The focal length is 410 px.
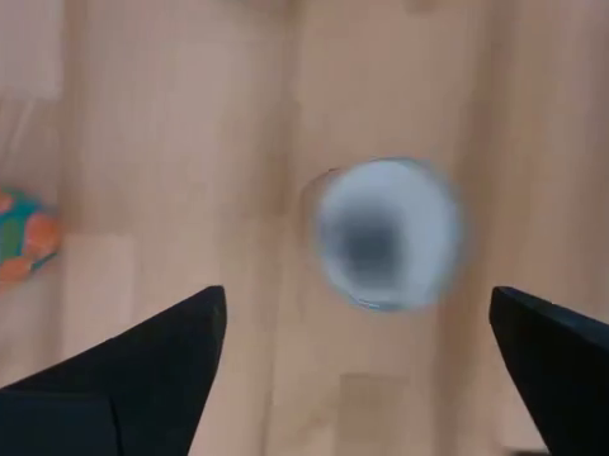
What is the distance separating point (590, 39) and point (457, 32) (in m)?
0.091

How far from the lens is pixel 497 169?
0.264 metres

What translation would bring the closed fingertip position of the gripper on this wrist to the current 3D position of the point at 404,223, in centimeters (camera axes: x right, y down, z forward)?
(2.3, -2.1, 5.2)

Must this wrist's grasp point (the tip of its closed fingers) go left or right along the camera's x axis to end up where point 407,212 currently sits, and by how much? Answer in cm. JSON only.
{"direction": "right", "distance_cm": 2.4}

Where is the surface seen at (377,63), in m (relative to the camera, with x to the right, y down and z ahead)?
(0.045, -0.101, 0.252)

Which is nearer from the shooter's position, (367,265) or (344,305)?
(367,265)

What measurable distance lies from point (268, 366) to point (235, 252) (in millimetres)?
78

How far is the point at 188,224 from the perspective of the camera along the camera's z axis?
0.257m

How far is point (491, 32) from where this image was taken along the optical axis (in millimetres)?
253

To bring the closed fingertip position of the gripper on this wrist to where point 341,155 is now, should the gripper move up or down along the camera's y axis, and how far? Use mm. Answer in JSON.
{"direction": "up", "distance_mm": 65}

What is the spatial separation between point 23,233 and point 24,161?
51 millimetres

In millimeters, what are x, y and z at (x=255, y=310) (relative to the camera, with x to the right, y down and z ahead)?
(-31, 53, 265)

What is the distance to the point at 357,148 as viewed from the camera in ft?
0.844

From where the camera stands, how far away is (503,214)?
0.878 feet

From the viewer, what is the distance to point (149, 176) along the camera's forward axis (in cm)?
25.2

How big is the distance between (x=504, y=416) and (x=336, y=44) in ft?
0.910

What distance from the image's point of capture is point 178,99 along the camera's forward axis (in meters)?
0.248

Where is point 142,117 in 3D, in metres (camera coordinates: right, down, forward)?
(-0.095, -0.065, 0.248)

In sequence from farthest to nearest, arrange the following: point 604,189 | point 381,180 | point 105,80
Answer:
point 604,189 > point 105,80 > point 381,180

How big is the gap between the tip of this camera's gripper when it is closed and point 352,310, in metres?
0.165

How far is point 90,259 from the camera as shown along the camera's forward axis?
10.06 inches

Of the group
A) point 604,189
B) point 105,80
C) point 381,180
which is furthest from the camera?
point 604,189

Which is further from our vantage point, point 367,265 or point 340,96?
point 340,96

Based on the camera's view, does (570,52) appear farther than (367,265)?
Yes

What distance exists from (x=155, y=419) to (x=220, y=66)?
21.8 centimetres

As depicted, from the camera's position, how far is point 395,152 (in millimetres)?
259

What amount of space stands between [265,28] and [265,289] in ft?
0.520
